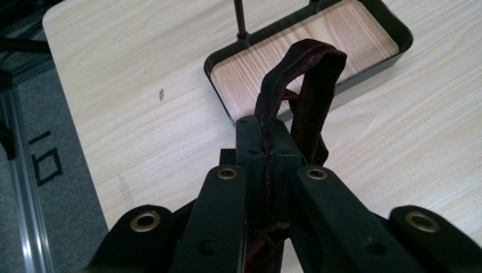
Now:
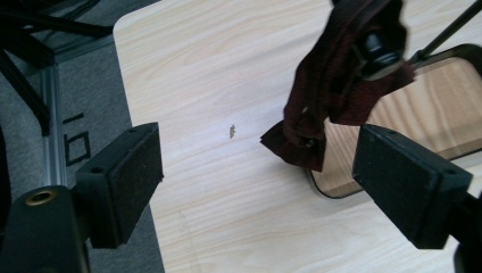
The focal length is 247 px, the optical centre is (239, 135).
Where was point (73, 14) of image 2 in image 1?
[27, 33]
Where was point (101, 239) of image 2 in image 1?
on the gripper
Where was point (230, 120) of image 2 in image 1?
[159, 84]
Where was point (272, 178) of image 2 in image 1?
[201, 129]
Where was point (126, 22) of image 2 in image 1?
[54, 13]
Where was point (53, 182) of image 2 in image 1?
[26, 204]
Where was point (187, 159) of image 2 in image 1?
[122, 127]
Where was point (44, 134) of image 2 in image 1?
[11, 158]
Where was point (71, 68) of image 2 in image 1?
[31, 88]
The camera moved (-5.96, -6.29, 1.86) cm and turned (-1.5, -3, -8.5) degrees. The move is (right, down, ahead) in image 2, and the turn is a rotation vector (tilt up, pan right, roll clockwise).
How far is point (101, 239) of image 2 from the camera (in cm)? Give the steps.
Match in image 1: it moves with the camera, so can't triangulate
Estimated depth ≈ 7.0 cm
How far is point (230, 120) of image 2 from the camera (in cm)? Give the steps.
Match in image 1: (159, 84)
Lens distortion: small
Without the rotation = (159, 84) rotated by (1.5, 3, 8.5) degrees = (181, 68)
Shift in y = 68 − 120 = -52 px
Pixels from centre = 68 − 135 = -67 px
Depth = (focal length × move down − pixels from centre × move ahead) / shift = (247 × (-6.29) − (-67) × 1.86) / (-52) = (-1553.63 − (-124.62)) / (-52) = -1429.01 / (-52) = 27.5 cm
